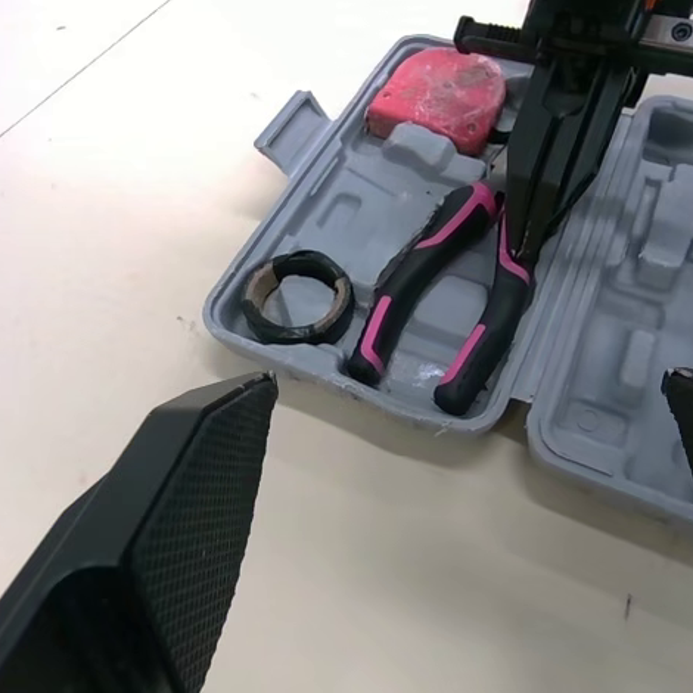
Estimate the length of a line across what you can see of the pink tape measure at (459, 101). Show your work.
Physical size ≈ 6.0 cm
Edge pixels: (384, 86), (501, 110)
Apparent size = √((501 - 384)² + (110 - 86)²) = 119 px
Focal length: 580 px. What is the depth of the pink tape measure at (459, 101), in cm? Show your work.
Distance from the camera = focal length × physical size / apparent size = 580 × 6.0 / 119 = 29.2 cm
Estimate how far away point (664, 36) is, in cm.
17.6
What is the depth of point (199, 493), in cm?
7.0
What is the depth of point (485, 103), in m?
0.281
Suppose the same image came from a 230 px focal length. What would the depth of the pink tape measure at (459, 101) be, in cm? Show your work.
Distance from the camera = focal length × physical size / apparent size = 230 × 6.0 / 119 = 11.6 cm
